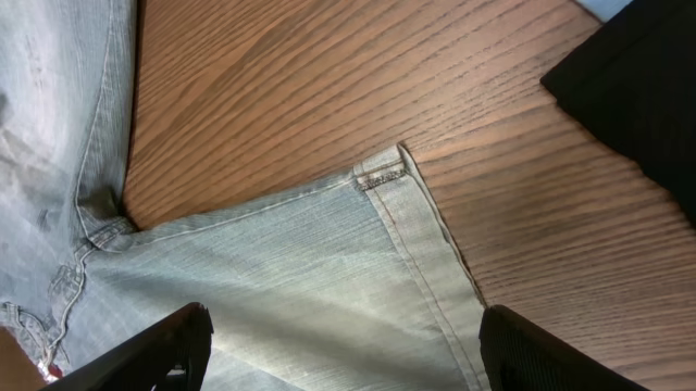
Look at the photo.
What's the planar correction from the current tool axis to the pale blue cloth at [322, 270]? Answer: 1.8 centimeters to the left, 9.7 centimeters down
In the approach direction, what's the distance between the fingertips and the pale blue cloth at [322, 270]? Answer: ~15.2 centimeters
